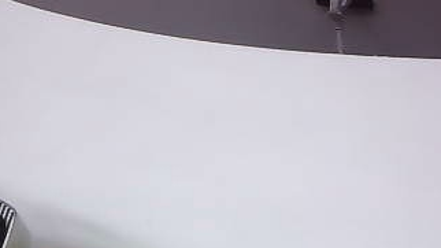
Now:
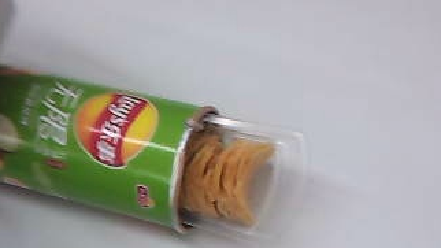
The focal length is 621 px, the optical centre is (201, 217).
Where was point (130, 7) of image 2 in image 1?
[128, 166]
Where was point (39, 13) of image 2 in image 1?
[47, 182]
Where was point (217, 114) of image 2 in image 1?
out of view
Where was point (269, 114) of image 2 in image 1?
out of view
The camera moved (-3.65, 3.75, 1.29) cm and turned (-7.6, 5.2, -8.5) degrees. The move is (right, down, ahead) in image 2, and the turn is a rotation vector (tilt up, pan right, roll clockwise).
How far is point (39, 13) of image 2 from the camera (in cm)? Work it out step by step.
In image 1: (47, 182)
Lens distortion: small
Corrected for the turn = (47, 182) rotated by (7.6, -5.2, 8.5) degrees = (-4, 68)
Disparity in y = 68 − 13 = 55 px
Pixels from centre = 68 − 217 = -149 px
Depth = (focal length × move down − pixels from centre × move ahead) ÷ disparity = (621 × 3.75 − (-149) × 1.29) ÷ 55 = (2328.75 − (-192.21)) ÷ 55 = 2520.96 ÷ 55 = 45.8 cm
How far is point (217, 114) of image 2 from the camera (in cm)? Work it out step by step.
In image 1: out of view, so can't triangulate
Estimated depth ≈ 32.6 cm
